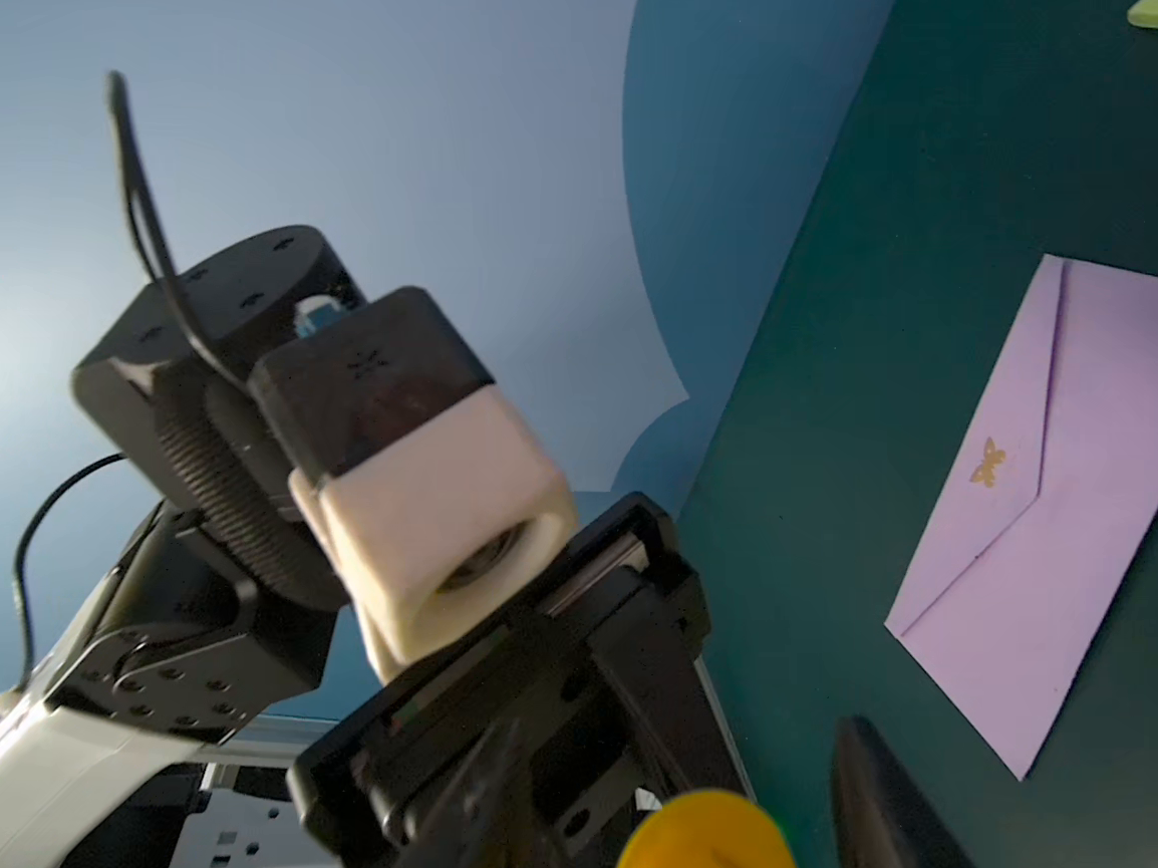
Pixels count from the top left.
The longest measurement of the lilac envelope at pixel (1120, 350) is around 0.22 metres.
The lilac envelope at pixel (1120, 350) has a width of 0.10 metres.
